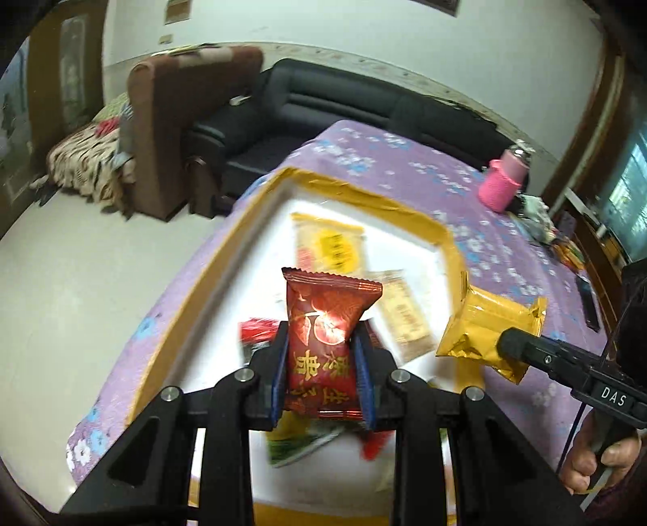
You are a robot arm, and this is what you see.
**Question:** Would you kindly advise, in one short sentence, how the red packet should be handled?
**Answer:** Please grip it gently by its sides so that the wrapper and its contents aren't crushed.

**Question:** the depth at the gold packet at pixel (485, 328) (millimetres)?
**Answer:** 135 mm

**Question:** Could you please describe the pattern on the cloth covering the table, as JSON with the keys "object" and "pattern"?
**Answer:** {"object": "tablecloth", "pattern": "floral"}

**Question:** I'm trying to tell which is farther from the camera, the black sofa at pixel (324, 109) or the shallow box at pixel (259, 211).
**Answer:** the black sofa

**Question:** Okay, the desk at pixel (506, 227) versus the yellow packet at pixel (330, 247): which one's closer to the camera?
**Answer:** the yellow packet

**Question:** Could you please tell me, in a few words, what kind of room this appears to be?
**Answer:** A living room

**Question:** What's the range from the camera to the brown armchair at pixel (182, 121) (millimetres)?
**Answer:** 913 mm

